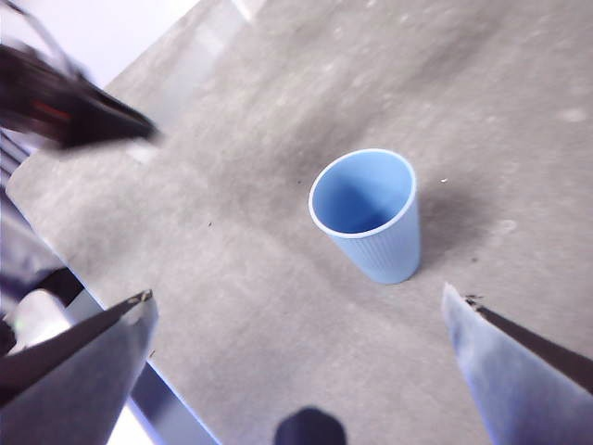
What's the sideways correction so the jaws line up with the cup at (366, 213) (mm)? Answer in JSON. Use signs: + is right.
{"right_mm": 58}
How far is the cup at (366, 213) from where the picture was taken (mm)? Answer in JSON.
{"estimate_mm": 380}
